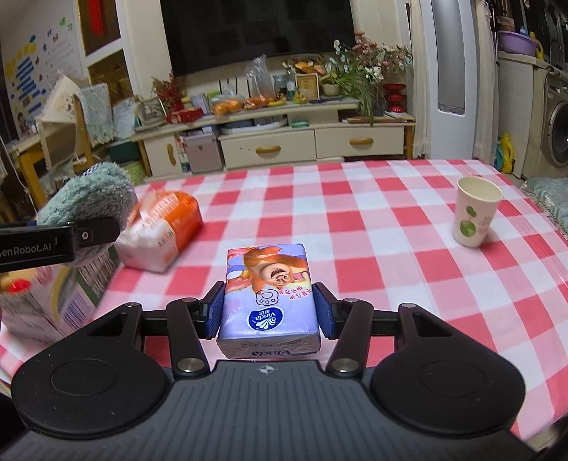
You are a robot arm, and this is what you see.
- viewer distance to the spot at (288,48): 50.5 inches.
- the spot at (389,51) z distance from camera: 45.5 inches.
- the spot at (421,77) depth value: 42.2 inches.
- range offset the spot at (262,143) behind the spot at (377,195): 37.7 inches.
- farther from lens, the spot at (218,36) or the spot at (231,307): The spot at (218,36).
